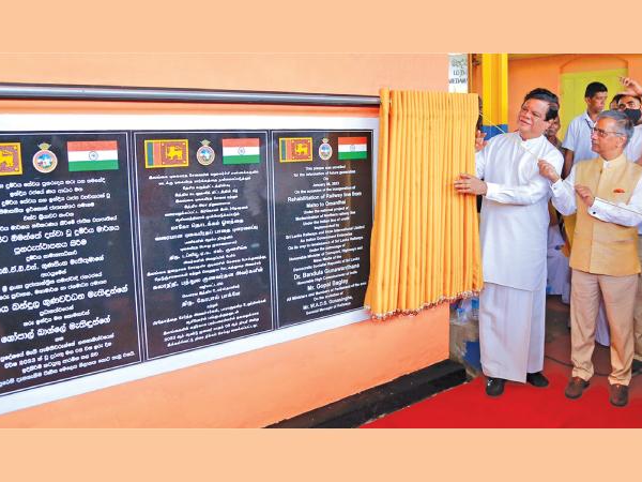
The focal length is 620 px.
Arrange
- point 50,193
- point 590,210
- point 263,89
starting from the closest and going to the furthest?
1. point 50,193
2. point 263,89
3. point 590,210

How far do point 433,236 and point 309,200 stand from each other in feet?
2.60

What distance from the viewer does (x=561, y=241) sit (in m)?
5.91

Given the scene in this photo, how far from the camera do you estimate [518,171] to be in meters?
3.67

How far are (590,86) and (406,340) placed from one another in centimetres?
303

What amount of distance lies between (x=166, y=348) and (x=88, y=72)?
1.20 metres

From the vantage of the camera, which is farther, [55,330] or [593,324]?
[593,324]

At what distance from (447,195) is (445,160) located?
202mm

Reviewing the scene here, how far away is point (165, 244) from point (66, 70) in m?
0.78

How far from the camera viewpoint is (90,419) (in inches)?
103

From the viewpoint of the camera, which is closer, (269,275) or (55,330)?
(55,330)

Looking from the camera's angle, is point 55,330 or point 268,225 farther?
point 268,225

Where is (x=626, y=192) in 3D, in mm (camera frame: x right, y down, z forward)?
(1773, -283, 3470)

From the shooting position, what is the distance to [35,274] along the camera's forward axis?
2.42 meters

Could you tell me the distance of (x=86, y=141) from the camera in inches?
97.2

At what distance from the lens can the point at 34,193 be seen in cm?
238

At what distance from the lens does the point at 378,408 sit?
347cm

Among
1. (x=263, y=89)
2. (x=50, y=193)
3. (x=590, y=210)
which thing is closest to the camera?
(x=50, y=193)

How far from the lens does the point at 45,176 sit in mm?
2392

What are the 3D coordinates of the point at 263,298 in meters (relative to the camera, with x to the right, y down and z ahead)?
(-0.28, 0.28, 3.03)

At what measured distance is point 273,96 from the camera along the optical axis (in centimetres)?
283

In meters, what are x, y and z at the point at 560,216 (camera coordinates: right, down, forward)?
(2.25, -0.23, 5.66)

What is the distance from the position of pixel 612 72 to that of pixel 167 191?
7378mm
